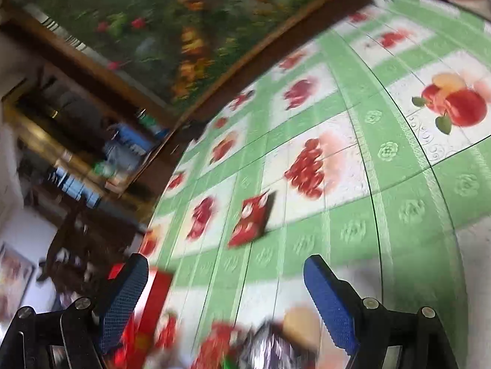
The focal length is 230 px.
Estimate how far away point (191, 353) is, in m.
0.213
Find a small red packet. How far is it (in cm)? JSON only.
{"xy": [249, 227], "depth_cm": 25.0}
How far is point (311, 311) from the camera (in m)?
0.150
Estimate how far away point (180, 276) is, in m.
0.332
